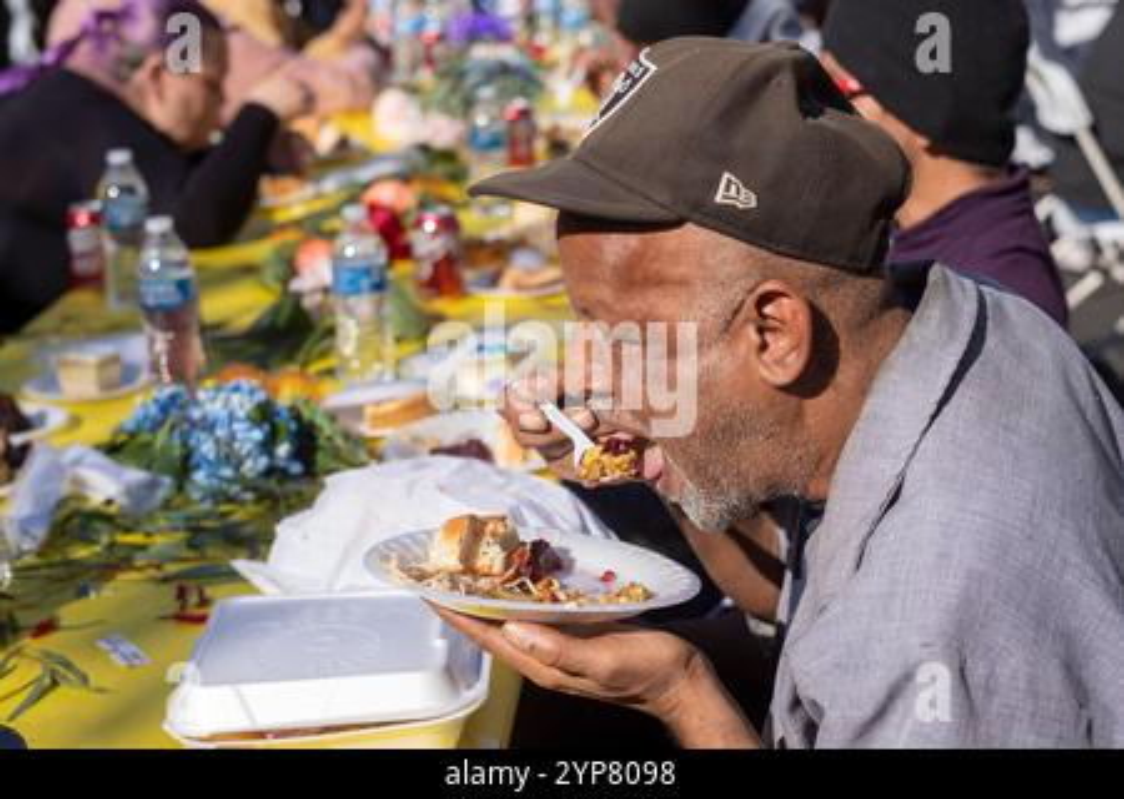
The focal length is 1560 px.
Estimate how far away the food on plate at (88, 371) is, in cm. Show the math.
Edges: (55, 374), (122, 374)
Physical span ~ 15.0 cm
Span in pixels = 122 - 55 = 67 px
Depth = focal length * physical span / span in pixels = 1560 * 15.0 / 67 = 349.3 cm
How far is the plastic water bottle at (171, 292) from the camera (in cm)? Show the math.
Edges: (159, 215), (177, 383)
Physical span ~ 39.0 cm
Span in pixels = sqrt((177 - 159)**2 + (383 - 215)**2) = 169 px
Depth = focal length * physical span / span in pixels = 1560 * 39.0 / 169 = 360.0 cm
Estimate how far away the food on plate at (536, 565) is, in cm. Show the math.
Edges: (388, 564), (650, 591)
Physical span ~ 37.2 cm
Span in pixels = sqrt((650 - 388)**2 + (591 - 564)**2) = 263 px
Depth = focal length * physical span / span in pixels = 1560 * 37.2 / 263 = 220.7 cm
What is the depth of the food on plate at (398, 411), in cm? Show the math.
Edges: (362, 422), (433, 406)
Physical span ~ 15.4 cm
Span in pixels = sqrt((433 - 362)**2 + (422 - 406)**2) = 73 px
Depth = focal length * physical span / span in pixels = 1560 * 15.4 / 73 = 329.1 cm
